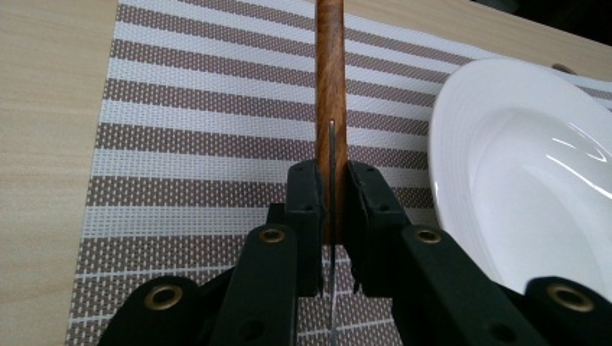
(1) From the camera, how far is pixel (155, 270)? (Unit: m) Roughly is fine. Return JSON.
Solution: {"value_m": 0.11}
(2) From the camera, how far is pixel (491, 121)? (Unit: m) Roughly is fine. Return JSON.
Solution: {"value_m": 0.17}
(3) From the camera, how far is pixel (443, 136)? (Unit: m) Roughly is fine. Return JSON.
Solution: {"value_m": 0.14}
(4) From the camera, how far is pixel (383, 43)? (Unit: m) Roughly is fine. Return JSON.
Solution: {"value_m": 0.21}
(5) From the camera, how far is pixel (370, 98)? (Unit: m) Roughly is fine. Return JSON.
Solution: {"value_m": 0.18}
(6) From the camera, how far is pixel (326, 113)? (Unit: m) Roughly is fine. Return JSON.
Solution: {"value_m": 0.10}
